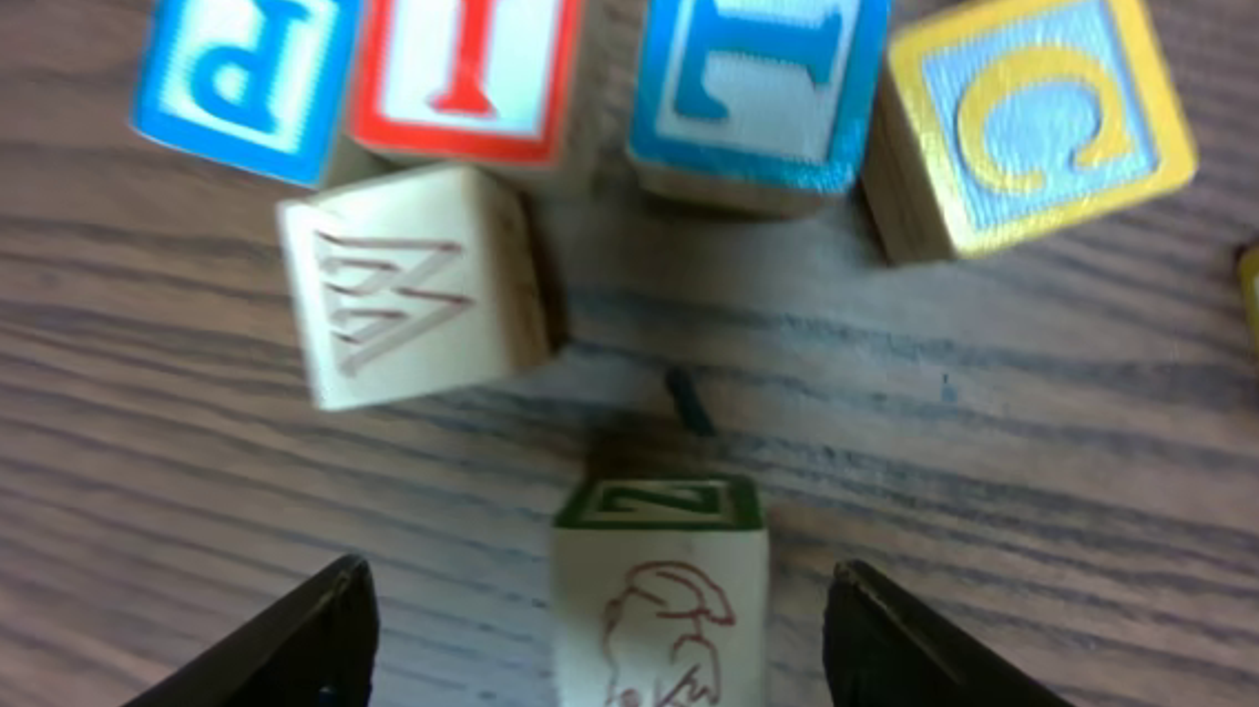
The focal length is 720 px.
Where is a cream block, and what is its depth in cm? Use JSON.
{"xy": [408, 260], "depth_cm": 9.8}
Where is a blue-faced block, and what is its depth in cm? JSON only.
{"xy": [768, 14], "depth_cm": 9.2}
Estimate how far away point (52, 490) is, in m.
0.143
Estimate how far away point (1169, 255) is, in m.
0.113
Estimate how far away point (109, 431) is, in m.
0.140
